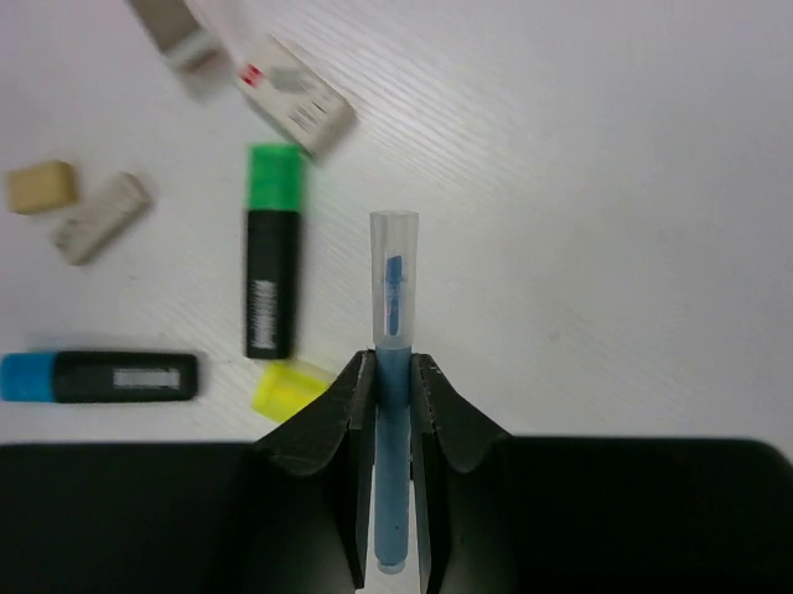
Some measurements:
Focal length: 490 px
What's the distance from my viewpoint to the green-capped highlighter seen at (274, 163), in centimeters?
23.2 cm from the camera.
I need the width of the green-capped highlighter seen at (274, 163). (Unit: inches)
That'd be about 1.0 in.
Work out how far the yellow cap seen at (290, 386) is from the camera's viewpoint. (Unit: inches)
Depth: 9.0 in.
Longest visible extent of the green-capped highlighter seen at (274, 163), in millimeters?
Probably 103 mm.
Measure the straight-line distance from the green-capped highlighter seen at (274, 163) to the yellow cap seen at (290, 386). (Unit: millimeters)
Roughly 106 mm.
